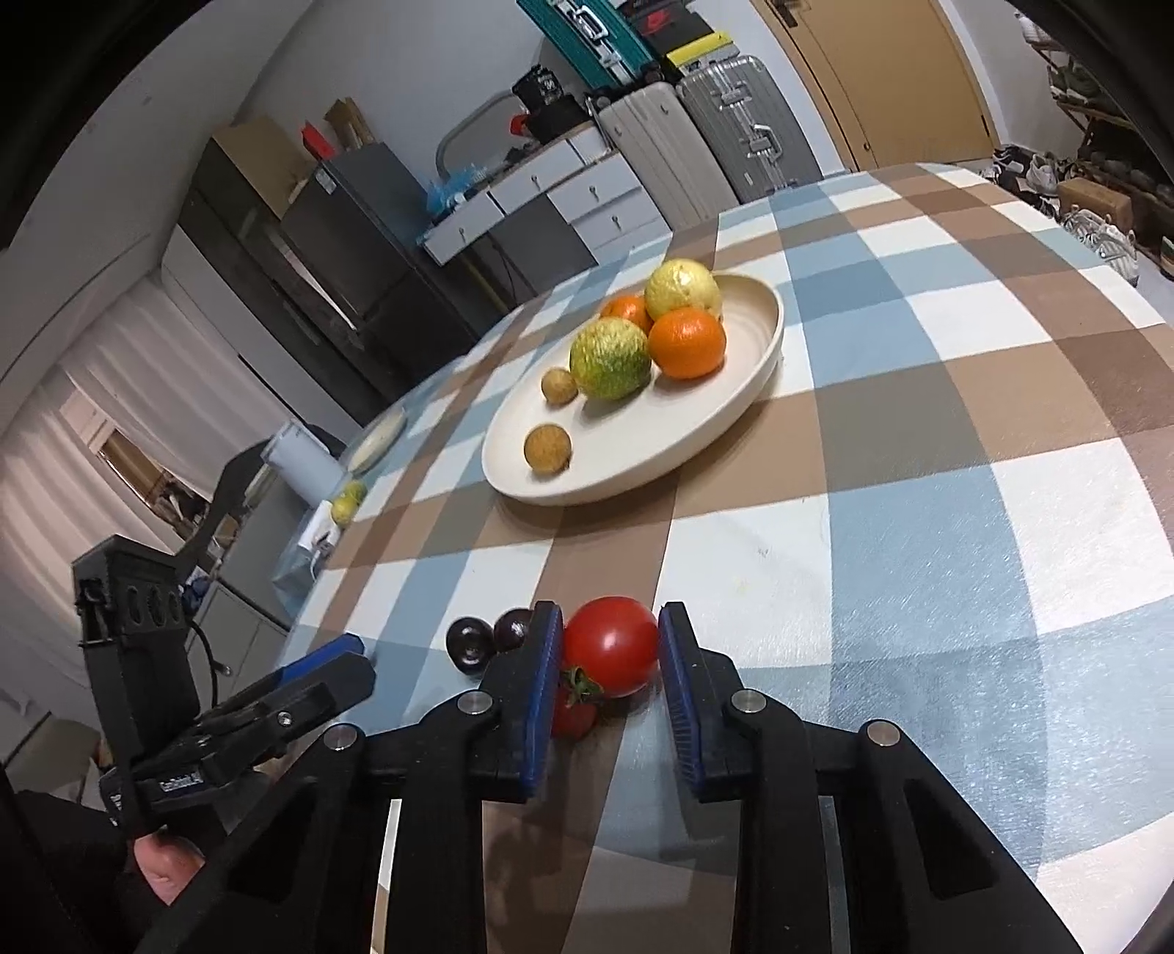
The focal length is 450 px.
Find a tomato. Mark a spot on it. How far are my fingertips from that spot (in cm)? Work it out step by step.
Where the fingertips would meet: at (612, 632), depth ≈ 12.9 cm
Tomato: at (609, 641), depth ≈ 11.8 cm
Ahead = object depth - fingertip depth = 11.8 - 12.9 = -1.1 cm
Right of the fingertips ≈ -0.1 cm
Down from the fingertips ≈ -0.1 cm
Distance = √(ahead² + right² + down²) = √((-1.1)² + (-0.1)² + (-0.1)²) = 1.1 cm
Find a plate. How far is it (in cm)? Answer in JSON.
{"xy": [629, 442], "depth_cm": 23.8}
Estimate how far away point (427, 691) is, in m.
0.20
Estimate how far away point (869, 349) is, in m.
0.18
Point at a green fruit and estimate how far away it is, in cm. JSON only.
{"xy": [609, 352], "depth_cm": 23.9}
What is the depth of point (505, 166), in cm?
154.3
